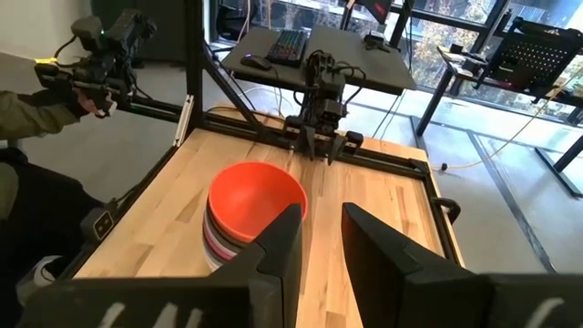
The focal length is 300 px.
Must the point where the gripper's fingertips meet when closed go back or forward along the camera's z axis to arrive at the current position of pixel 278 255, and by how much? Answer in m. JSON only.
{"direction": "back", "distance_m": 0.043}

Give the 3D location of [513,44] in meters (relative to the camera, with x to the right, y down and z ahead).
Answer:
(1.450, -0.809, 1.957)

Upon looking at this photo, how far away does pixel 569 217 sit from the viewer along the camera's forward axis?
2.344 meters

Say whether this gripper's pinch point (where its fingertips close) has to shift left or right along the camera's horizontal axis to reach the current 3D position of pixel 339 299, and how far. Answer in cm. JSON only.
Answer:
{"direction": "right", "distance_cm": 7.1}

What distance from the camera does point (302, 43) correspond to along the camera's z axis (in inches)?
56.55

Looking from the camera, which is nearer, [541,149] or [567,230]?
[567,230]

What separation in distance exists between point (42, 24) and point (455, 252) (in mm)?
3476

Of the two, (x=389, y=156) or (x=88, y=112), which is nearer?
(x=88, y=112)

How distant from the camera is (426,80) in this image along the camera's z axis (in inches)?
149.02

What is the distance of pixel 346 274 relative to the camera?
60.8 cm

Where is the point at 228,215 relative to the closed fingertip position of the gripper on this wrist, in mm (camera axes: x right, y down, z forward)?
(-116, 59, 345)

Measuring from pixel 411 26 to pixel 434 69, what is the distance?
0.616 m

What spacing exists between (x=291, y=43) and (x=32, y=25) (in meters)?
2.612

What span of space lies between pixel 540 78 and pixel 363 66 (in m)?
1.683

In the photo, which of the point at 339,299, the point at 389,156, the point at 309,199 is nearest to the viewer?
the point at 339,299

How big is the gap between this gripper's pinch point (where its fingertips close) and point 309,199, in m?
0.651

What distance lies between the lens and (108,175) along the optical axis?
182.1cm

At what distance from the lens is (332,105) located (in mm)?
657

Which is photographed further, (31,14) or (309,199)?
(31,14)

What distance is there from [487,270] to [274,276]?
2.160 metres

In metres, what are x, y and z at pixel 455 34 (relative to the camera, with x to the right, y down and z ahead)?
(1.898, -1.560, 3.492)

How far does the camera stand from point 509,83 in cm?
211.3

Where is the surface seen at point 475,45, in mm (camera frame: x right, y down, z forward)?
(2154, -1449, 3536)

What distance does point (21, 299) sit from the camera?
0.760m

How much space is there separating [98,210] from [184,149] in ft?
0.994

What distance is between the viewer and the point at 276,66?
4.039 ft

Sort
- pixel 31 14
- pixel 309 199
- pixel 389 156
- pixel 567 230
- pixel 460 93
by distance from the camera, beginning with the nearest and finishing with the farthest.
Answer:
pixel 309 199, pixel 389 156, pixel 567 230, pixel 31 14, pixel 460 93
